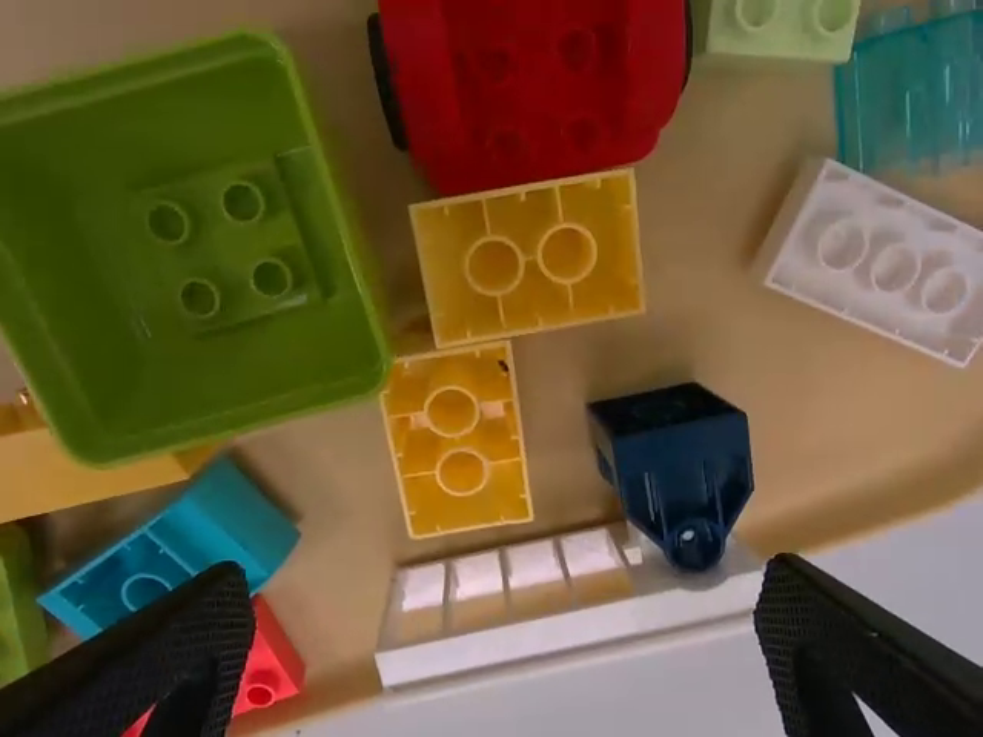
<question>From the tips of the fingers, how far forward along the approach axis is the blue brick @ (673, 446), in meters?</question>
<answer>0.046 meters</answer>
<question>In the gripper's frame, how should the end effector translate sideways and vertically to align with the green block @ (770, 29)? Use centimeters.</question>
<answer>5.4 centimeters right, 8.3 centimeters up</answer>
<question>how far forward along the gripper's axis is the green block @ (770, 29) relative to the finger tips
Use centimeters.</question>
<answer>7.1 centimeters</answer>
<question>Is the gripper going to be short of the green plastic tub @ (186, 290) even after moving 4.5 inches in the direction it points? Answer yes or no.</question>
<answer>no</answer>
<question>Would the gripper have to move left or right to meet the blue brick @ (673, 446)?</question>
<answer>right</answer>
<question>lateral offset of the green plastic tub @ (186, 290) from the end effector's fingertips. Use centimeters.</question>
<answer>7.3 centimeters left</answer>
